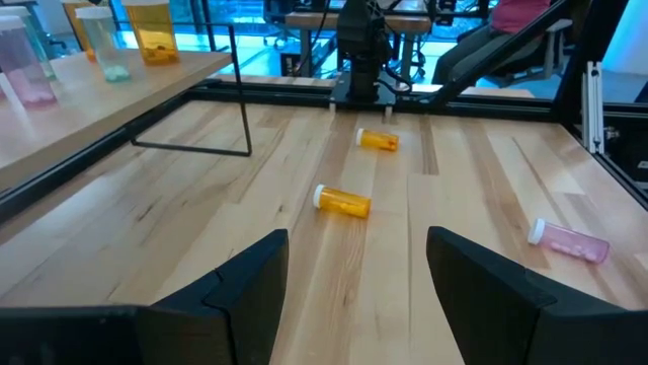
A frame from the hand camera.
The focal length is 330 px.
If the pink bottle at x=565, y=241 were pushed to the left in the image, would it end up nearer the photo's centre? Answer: yes
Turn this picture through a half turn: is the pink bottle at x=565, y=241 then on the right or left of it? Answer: left
